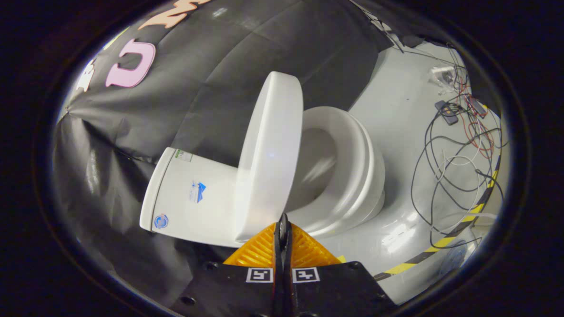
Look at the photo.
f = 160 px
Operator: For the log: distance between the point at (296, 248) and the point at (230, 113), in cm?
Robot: About 67.5 cm
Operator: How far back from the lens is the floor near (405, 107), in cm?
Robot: About 51.3 cm
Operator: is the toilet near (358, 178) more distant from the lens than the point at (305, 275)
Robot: Yes
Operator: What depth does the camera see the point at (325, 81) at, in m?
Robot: About 0.645 m
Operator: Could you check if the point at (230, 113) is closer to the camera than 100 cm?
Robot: Yes
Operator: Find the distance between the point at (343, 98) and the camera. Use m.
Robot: About 0.728 m
